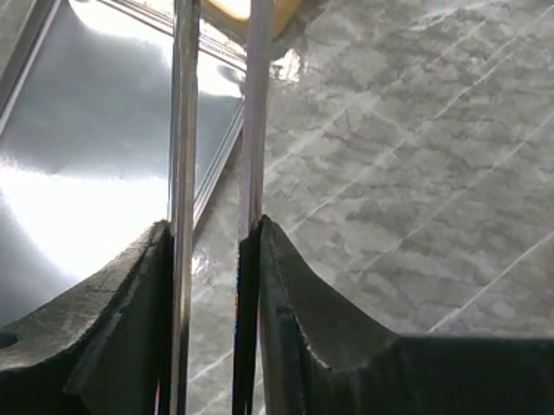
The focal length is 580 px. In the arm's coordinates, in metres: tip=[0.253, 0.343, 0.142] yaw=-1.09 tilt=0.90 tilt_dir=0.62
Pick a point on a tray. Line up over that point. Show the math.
Tray: pixel (62, 177)
Where the gripper would land: (271, 207)
Offset right in the image ≈ -0.105 m
Offset up in the image ≈ 0.013 m
Image right, in the arm's axes = (cos(yaw), sin(yaw)) = (cos(-1.09), sin(-1.09)) = (0.462, -0.887)
Image up, in the arm's axes = (-sin(yaw), cos(yaw)) = (0.887, 0.462)
Move = offset right × image right + offset up × image up = -0.105 × (0.462, -0.887) + 0.013 × (0.887, 0.462) = (-0.037, 0.099) m
New position = tip + move = (0.253, 0.343) + (-0.037, 0.099) = (0.216, 0.442) m
Distance to move = √((-0.037)² + 0.099²) = 0.106 m
Lined up before the move (within 0.02 m)? 0.106 ≥ 0.02, so no
